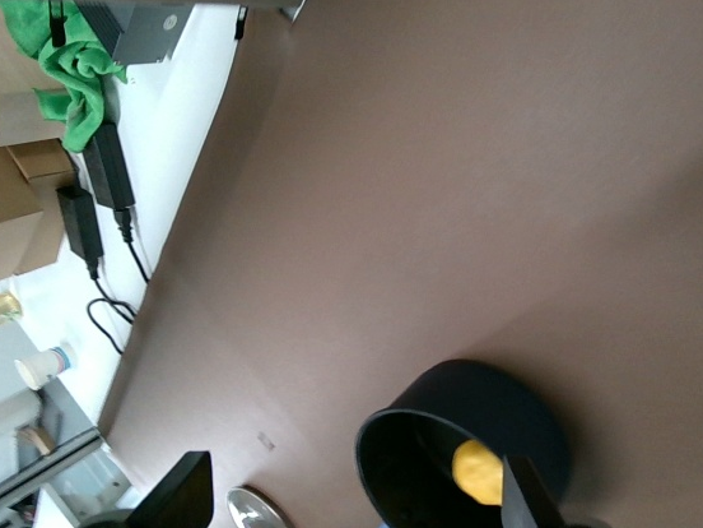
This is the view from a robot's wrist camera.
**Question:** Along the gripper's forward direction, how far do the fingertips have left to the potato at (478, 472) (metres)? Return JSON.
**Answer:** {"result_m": 0.239}

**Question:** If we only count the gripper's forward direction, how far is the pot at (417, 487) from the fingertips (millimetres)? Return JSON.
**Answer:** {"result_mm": 285}

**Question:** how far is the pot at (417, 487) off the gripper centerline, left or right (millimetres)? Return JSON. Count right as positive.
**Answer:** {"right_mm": 35}

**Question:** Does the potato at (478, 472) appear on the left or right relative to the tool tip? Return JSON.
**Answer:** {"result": "right"}

